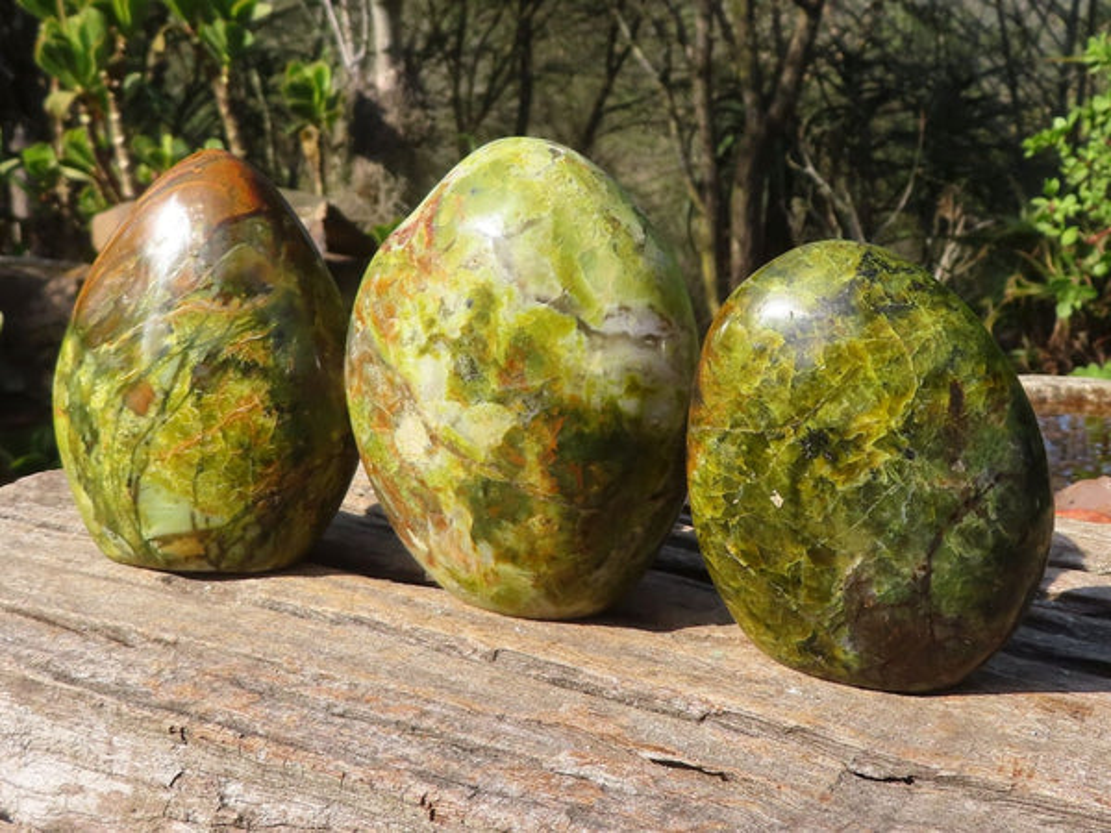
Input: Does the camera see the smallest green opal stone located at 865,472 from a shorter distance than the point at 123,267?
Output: Yep.
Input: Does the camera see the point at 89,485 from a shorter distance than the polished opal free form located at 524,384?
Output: Nope.
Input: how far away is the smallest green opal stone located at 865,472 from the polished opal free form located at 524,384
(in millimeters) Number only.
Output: 87
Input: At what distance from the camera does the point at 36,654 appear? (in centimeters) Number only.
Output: 46.8
